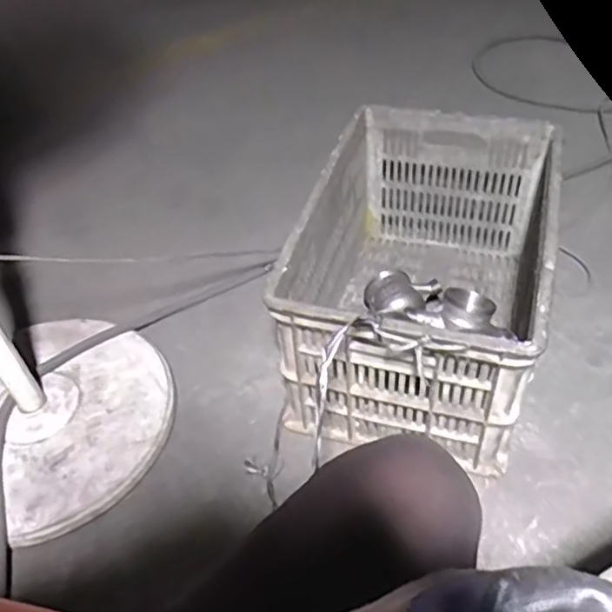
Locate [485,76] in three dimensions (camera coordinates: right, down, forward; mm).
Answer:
(457, -585, 1645)

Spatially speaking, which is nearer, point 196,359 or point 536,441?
point 536,441

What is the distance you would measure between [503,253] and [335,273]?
0.293m

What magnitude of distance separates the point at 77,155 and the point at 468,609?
50.13 inches

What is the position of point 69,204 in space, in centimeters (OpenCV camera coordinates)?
(-46.4, -19.9, 127.1)

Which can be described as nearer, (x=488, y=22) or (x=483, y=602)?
(x=483, y=602)

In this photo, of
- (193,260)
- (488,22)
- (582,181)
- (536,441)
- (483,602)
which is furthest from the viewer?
(488,22)

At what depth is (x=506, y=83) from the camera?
1624 millimetres

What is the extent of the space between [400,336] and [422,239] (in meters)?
0.472

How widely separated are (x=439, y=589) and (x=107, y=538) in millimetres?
714

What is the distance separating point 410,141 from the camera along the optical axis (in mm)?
1023

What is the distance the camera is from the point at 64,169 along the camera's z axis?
4.178 feet

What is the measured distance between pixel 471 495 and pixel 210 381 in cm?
64.2

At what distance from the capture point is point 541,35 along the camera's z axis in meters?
1.559

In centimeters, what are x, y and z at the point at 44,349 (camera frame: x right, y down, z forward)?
(-40.2, 6.6, 99.5)

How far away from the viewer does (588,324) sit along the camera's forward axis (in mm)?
999

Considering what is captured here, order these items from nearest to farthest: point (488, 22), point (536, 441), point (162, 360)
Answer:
point (536, 441), point (162, 360), point (488, 22)

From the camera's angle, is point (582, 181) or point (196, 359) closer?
point (196, 359)

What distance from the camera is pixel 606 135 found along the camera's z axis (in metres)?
1.310

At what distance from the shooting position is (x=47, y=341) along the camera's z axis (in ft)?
3.318

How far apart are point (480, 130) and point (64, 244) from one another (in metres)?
0.803

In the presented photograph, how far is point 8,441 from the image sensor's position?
87.5 cm

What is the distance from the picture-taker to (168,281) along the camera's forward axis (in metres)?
1.118
